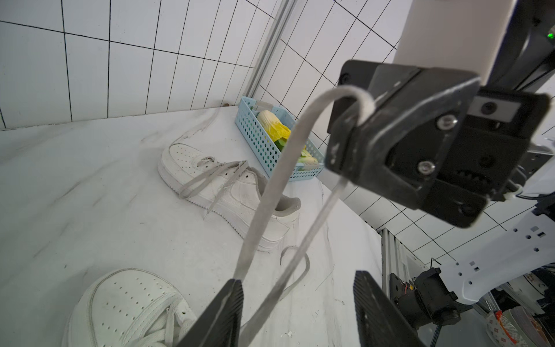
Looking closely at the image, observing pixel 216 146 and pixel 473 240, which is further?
pixel 473 240

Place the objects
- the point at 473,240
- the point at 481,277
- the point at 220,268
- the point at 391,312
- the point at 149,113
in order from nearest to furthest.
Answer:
1. the point at 391,312
2. the point at 220,268
3. the point at 481,277
4. the point at 149,113
5. the point at 473,240

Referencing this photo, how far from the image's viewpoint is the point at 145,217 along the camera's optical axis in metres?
0.304

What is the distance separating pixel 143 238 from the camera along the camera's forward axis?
28.4 centimetres

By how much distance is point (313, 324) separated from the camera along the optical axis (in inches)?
13.57

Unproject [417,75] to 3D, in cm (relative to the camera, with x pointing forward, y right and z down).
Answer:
(8.9, 5.9, -4.2)

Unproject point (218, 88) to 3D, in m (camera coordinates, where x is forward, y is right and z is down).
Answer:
(0.615, -0.218, -0.253)

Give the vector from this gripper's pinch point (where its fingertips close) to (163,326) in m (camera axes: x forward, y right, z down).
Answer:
(0.100, -0.125, 0.092)

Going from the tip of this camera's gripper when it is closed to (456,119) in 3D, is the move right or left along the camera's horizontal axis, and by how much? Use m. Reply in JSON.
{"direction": "right", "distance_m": 0.067}

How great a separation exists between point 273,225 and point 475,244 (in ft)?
2.211

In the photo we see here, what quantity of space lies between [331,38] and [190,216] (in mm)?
598

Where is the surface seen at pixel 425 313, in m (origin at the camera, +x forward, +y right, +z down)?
(0.418, 0.296, 0.279)

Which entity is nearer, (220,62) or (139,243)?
(139,243)

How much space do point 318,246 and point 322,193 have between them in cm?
20.8

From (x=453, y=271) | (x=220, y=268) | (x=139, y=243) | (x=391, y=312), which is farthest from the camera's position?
(x=453, y=271)

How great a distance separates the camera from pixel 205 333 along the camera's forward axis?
0.200ft

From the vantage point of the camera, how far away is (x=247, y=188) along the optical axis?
1.070 feet

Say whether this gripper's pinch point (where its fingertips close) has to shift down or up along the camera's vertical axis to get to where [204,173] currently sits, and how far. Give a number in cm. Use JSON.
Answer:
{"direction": "up", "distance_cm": 5.2}

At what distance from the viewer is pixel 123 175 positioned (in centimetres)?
32.7

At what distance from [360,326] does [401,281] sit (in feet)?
1.880

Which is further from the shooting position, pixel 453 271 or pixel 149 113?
pixel 149 113

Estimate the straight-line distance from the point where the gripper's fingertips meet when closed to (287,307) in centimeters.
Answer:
29.5

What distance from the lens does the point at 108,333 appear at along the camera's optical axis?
0.593 feet

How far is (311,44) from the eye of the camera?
612mm

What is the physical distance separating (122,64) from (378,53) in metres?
0.608

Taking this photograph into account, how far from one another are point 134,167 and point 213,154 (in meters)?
0.164

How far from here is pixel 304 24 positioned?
0.602 m
